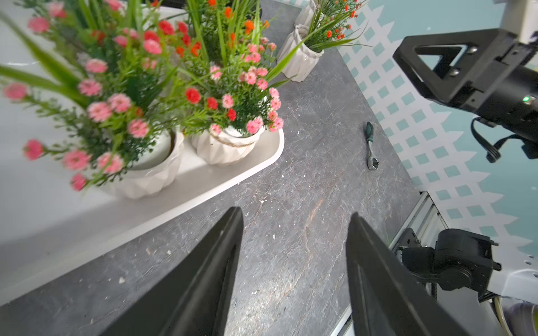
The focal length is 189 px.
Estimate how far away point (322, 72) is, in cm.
56.5
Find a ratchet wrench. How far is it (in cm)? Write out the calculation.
Pixel: (371, 145)
Opposite edges: (370, 121), (373, 170)
Apparent size = sqrt((373 - 370)^2 + (170 - 121)^2) = 49 px
Physical size ≈ 14.7 cm
Depth = focal length * physical size / apparent size = 189 * 14.7 / 49 = 56.7 cm
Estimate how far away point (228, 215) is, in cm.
8.9
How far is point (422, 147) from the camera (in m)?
0.58
